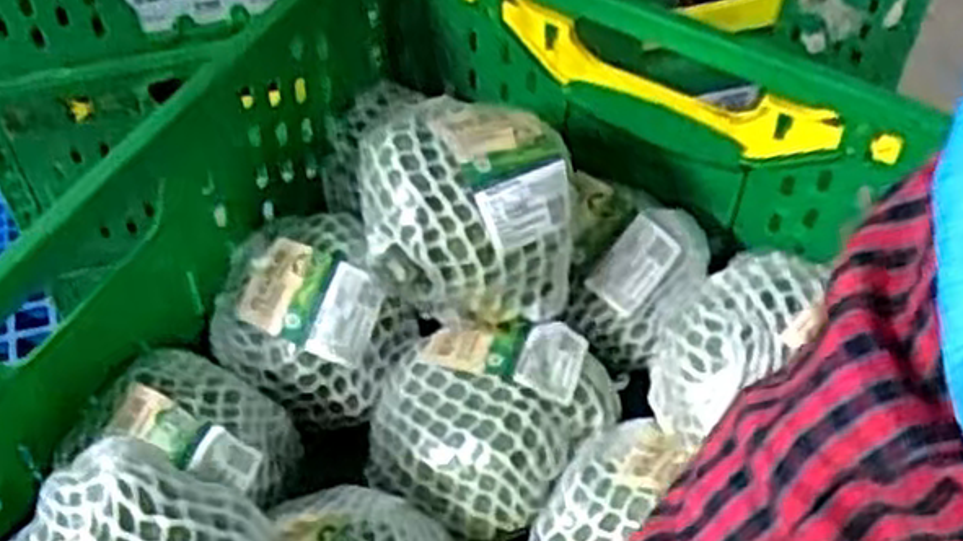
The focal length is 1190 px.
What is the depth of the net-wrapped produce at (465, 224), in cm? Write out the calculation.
Opposite edges: (450, 96), (450, 322)
Real span ≈ 12.7 cm
Span in the image = 322 - 96 = 226 px
Depth = focal length · real span / span in the image = 1190 · 12.7 / 226 = 66.9 cm
